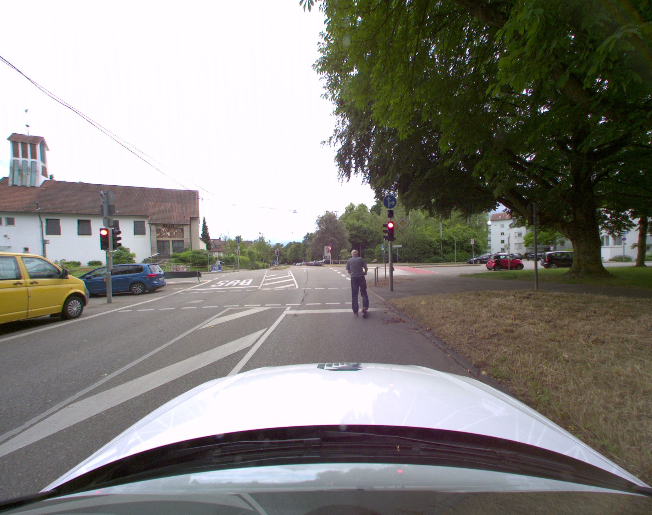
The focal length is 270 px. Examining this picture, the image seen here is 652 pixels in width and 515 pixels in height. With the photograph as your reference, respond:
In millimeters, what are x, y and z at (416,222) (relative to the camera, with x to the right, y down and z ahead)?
(14322, -5462, 42482)

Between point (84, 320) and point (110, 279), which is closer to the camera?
point (84, 320)

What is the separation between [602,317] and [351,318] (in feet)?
16.5

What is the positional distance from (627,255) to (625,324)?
4225 cm

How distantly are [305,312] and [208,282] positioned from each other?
565 inches

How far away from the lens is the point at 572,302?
575 centimetres

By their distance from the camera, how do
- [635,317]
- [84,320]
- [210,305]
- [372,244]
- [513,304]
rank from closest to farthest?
[635,317] → [513,304] → [84,320] → [210,305] → [372,244]

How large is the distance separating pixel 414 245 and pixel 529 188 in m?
29.8

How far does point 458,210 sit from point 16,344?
76.2ft

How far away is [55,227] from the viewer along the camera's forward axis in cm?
3933

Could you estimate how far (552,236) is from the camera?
14816 millimetres

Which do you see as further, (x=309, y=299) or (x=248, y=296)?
(x=248, y=296)

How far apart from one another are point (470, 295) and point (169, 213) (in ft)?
156

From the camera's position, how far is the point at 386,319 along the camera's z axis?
6888 mm

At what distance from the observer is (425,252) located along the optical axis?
42.0 metres

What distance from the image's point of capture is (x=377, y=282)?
16442mm

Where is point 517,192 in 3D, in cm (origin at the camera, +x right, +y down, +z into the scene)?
(982, -330, 1357)

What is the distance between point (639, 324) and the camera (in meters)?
3.93

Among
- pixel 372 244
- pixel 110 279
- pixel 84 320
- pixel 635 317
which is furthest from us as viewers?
pixel 372 244

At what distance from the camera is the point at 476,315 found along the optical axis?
5.44 metres

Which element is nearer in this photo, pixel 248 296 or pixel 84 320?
pixel 84 320

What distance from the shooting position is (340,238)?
169ft

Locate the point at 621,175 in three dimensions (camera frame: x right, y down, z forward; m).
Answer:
(12.78, -3.51, 11.30)
